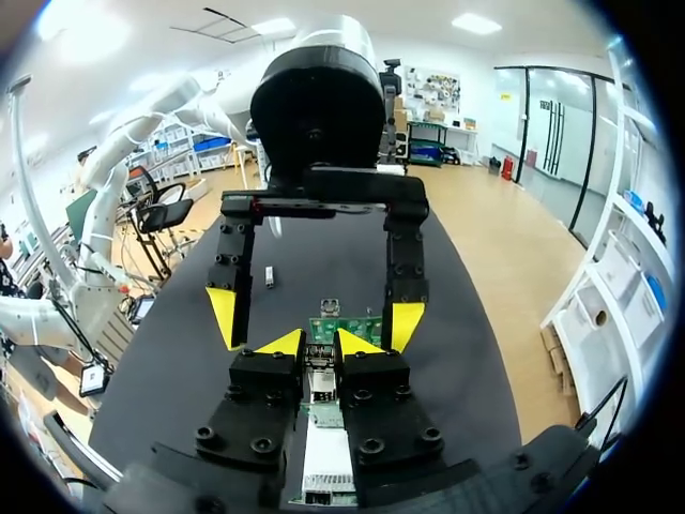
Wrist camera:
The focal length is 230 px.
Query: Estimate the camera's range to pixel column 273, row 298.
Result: I'd say 39.9 cm.
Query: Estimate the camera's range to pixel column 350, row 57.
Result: I'd say 7.6 cm.
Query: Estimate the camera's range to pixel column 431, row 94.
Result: I'd say 290.5 cm.
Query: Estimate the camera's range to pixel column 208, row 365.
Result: I'd say 28.5 cm.
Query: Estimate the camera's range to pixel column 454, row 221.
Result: I'd say 190.9 cm.
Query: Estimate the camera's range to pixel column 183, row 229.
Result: I'd say 221.3 cm.
